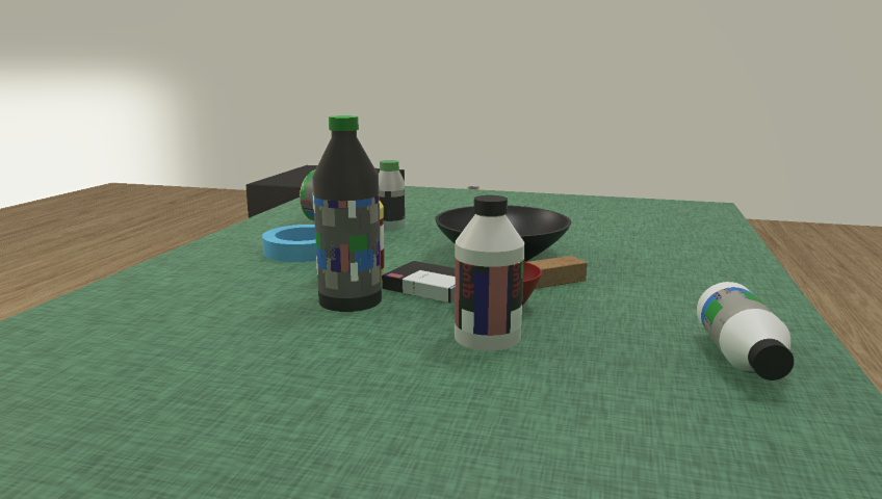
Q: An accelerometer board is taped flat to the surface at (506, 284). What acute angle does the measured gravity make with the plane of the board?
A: 0°.
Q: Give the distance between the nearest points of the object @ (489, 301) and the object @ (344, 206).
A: 0.108 metres.
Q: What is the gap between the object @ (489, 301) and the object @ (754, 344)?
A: 0.166 metres.
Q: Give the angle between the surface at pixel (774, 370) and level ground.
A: 90°.
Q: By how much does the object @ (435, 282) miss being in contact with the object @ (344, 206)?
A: 0.015 metres.
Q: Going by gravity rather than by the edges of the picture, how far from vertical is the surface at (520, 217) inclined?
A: 39°.
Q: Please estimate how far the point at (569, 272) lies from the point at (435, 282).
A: 0.164 metres.
